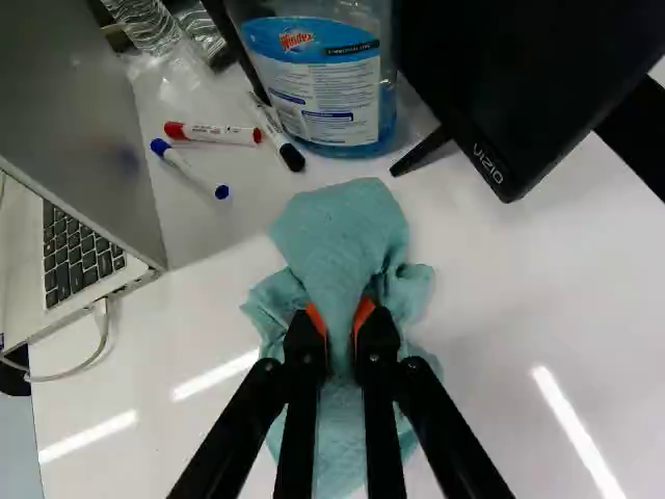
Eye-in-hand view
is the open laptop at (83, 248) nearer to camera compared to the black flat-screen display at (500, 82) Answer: Nope.
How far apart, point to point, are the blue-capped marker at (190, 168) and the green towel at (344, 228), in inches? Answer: Approximately 8 in.
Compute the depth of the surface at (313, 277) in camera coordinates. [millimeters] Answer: Maybe 141 mm.
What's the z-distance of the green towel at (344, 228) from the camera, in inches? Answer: 6 in or so.
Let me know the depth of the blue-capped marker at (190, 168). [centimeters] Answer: 27 cm or so.
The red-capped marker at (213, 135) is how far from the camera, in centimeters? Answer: The camera is 27 cm from the red-capped marker at (213, 135).
